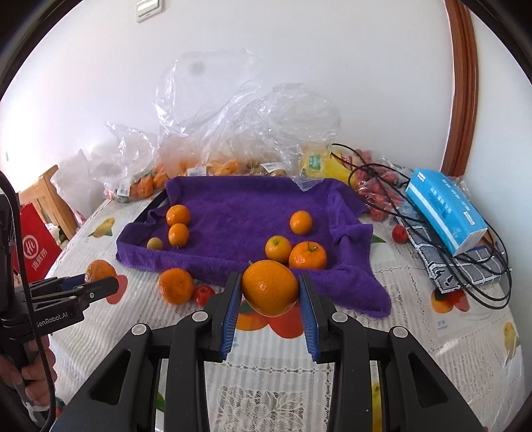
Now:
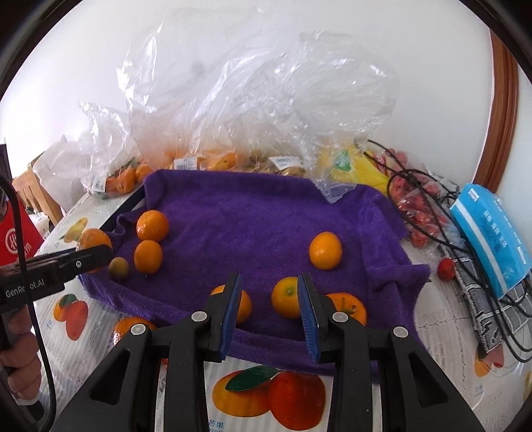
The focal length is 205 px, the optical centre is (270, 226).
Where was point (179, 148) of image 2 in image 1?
[191, 160]
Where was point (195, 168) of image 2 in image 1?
[204, 174]
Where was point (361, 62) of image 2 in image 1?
[314, 96]
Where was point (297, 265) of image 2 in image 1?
[283, 233]
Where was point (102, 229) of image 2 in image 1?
[136, 221]
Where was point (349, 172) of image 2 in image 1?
[320, 170]
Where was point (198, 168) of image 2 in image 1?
[207, 175]
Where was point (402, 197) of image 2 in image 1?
[361, 185]
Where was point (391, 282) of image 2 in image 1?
[344, 235]
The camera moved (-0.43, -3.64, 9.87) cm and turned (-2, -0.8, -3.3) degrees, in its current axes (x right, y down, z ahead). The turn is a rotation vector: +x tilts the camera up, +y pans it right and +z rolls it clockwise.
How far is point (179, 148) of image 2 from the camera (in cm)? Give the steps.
Match in image 1: (191, 160)
Lens distortion: too large to triangulate
Depth by eye ≈ 28.5 cm
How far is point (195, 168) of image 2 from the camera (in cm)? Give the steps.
Match in image 1: (204, 174)
Lens distortion: too large to triangulate
Depth by eye ≈ 29.2 cm
